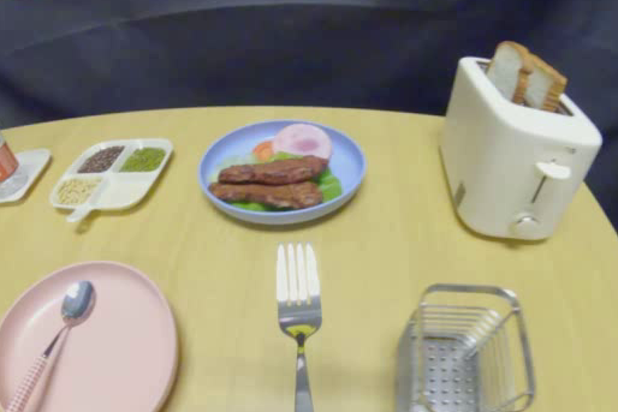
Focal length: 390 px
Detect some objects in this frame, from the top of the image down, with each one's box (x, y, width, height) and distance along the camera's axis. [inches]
1. white toaster: [440, 58, 162, 182], 13.0 in
2. blue plate: [197, 119, 170, 107], 19.1 in
3. white divided dish: [50, 138, 123, 85], 17.9 in
4. grilled meat: [218, 155, 110, 31], 16.9 in
5. grilled meat: [209, 181, 114, 28], 16.2 in

